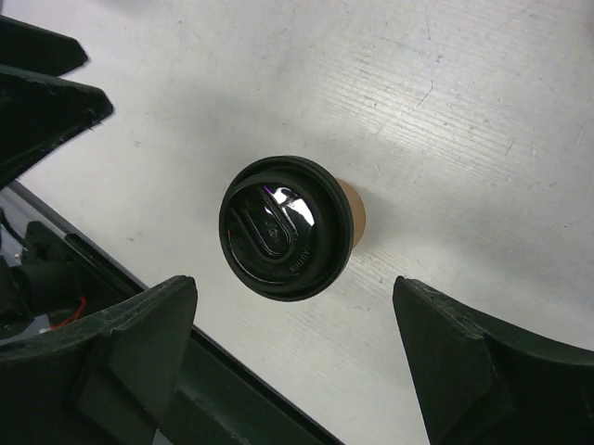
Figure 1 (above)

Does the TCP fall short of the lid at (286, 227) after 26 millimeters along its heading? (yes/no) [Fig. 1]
yes
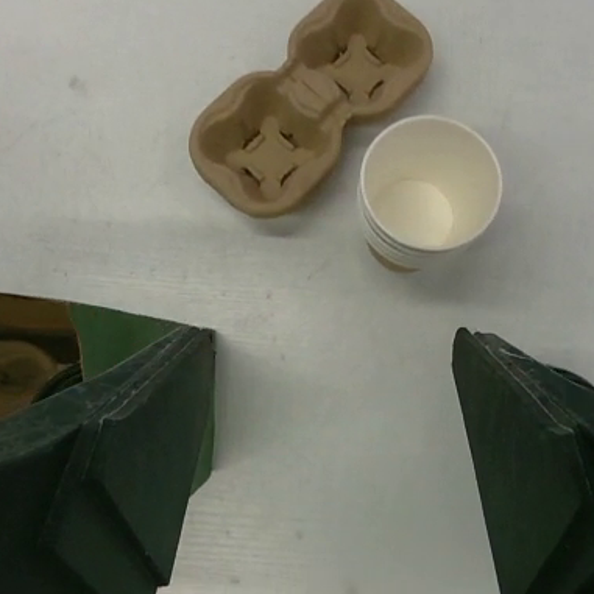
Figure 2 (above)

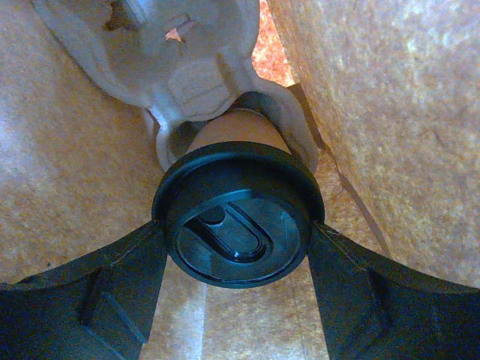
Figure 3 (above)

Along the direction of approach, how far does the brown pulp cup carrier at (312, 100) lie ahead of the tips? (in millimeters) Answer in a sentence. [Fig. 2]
The gripper's remaining advance to be level with the brown pulp cup carrier at (312, 100) is 305 millimeters.
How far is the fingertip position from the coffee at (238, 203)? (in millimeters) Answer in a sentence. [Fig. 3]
Measured at the fingertips, my distance to the coffee at (238, 203) is 19 millimeters.
